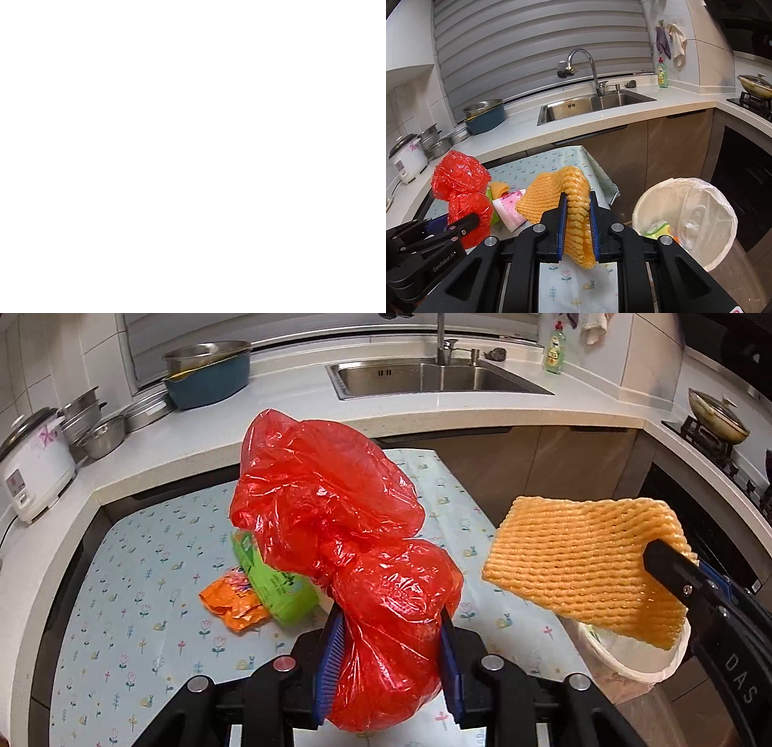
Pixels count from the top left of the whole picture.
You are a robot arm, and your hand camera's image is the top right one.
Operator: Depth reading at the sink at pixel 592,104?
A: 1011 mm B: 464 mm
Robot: A
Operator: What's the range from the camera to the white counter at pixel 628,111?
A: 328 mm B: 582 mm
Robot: B
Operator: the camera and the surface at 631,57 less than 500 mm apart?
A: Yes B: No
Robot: B
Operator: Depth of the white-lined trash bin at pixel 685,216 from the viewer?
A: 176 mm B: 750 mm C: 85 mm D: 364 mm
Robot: D
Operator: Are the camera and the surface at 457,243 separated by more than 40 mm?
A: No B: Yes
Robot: B
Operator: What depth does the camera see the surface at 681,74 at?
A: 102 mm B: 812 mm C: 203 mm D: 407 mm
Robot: B
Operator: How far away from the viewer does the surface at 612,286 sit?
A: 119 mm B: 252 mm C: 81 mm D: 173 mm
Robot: D
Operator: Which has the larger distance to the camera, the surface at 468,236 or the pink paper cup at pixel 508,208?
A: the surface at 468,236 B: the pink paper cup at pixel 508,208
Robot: B
